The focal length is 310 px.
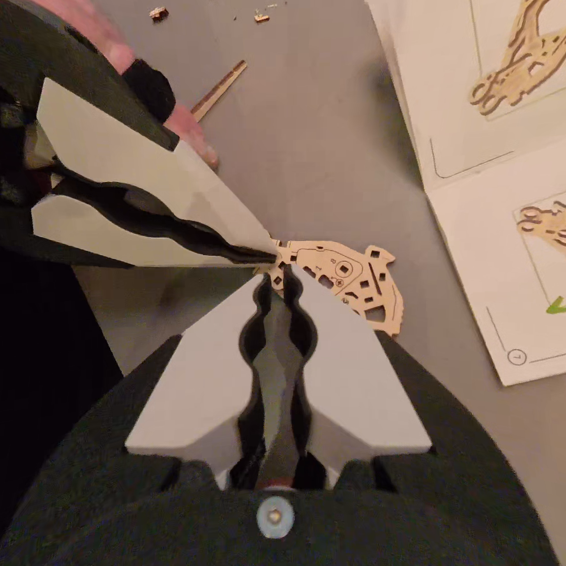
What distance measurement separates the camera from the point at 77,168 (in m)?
0.115

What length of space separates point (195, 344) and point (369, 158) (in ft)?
0.404

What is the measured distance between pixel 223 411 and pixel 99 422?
0.027 m

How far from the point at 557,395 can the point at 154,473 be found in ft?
0.483

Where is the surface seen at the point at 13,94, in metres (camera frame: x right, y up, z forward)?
(-0.084, 0.058, 0.101)

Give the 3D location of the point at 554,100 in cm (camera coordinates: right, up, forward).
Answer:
(10.4, 6.9, 12.6)

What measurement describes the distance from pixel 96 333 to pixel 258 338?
154mm

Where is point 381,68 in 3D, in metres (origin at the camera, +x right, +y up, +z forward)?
(0.048, 0.103, 0.160)

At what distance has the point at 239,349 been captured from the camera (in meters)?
0.086

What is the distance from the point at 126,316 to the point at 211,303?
0.058 metres

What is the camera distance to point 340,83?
166 millimetres

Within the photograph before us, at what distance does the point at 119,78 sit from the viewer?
10.4 cm

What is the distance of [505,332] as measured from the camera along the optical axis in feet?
0.423

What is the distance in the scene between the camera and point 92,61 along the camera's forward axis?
0.098 meters

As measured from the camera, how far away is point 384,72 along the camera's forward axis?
0.159 m

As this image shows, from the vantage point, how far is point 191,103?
0.193 metres

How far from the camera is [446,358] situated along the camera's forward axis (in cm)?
13.5
